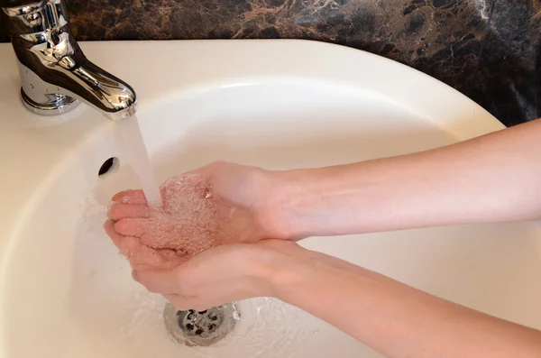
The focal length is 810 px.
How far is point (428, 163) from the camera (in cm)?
66.5
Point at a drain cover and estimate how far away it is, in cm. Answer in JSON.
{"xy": [200, 324], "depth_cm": 72.4}
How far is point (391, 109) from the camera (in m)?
0.715
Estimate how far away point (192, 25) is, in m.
0.766
